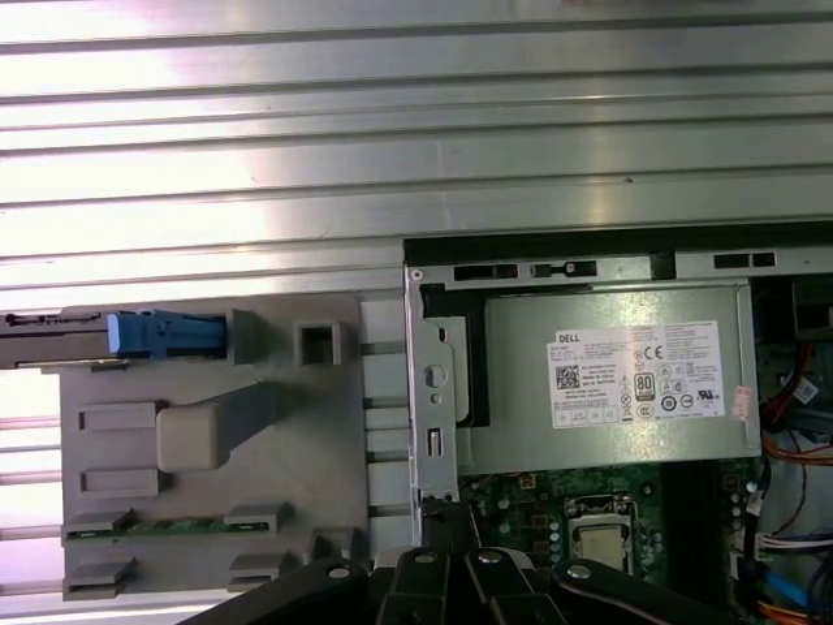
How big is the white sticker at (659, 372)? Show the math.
Real size ≈ 7.7 cm
Edges: (549, 381), (720, 368)
Size in pixels = √((720 - 549)² + (381 - 368)²) = 171 px
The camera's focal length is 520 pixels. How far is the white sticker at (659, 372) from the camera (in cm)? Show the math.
Depth = focal length · real size / size in pixels = 520 · 7.7 / 171 = 23.4 cm
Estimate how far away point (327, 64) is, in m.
0.388
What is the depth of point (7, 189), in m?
0.379
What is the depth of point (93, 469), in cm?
36.3
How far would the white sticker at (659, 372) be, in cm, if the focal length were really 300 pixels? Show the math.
Depth = focal length · real size / size in pixels = 300 · 7.7 / 171 = 13.5 cm
